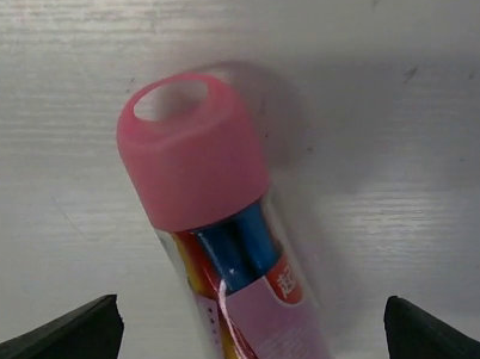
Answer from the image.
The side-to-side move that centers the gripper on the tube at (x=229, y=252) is 0.007 m left.
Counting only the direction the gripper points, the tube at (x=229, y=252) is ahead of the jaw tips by 0.017 m.
